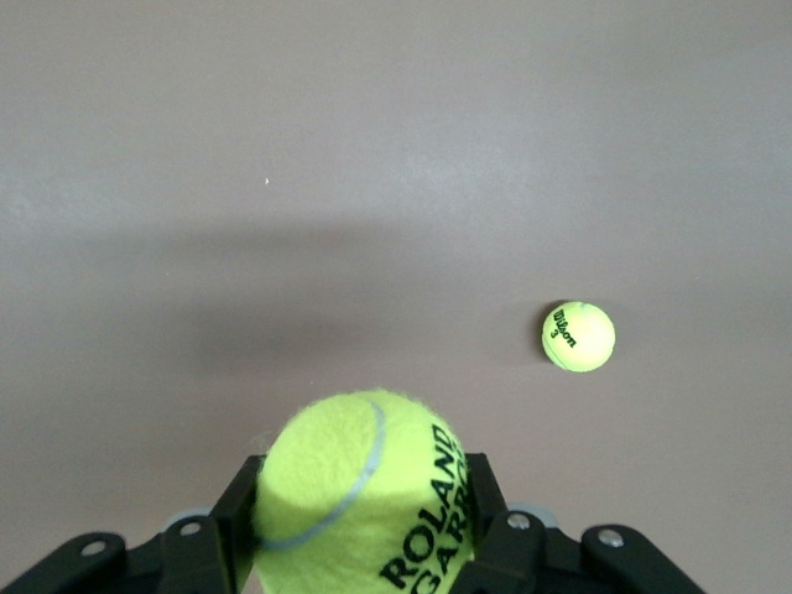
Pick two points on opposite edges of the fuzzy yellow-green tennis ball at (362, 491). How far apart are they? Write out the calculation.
Actual span: about 5.7 cm
Endpoints: (258, 491), (468, 491)
Apparent span = 468 - 258 = 210 px
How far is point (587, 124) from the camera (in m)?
0.461
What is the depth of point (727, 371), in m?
0.515
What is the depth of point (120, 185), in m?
0.455
